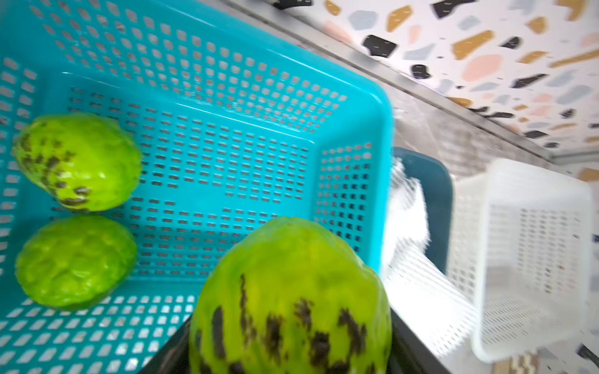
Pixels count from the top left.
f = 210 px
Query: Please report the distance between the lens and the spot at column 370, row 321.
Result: I'd say 0.065 metres.
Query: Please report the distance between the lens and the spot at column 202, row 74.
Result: I'd say 0.192 metres.
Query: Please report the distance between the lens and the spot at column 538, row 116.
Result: I'd say 0.434 metres.
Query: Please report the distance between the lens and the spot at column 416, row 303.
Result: I'd say 0.251 metres.
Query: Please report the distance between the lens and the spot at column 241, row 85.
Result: I'd say 0.203 metres.
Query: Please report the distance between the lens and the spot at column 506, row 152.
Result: I'd say 0.473 metres.
